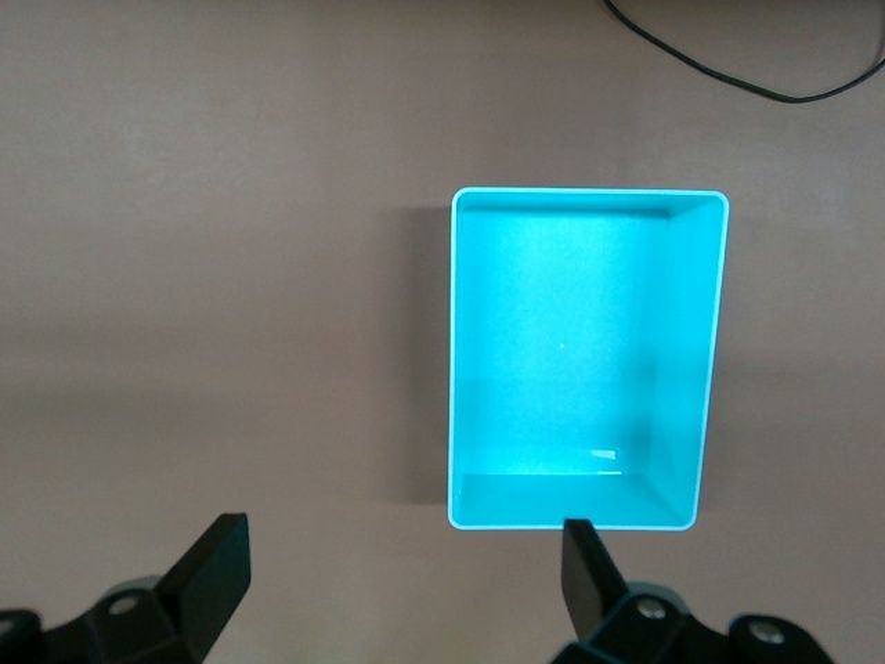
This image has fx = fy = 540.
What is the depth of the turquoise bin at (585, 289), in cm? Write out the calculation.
Real size ≈ 25.8 cm
Edges: (451, 358), (712, 361)
Size in the image = √((712 − 451)² + (361 − 358)²) = 261 px
Depth = focal length × real size ÷ size in the image = 540 × 25.8 ÷ 261 = 53.4 cm
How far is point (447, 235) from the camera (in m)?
0.563
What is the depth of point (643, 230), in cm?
56.1
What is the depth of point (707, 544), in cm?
62.8
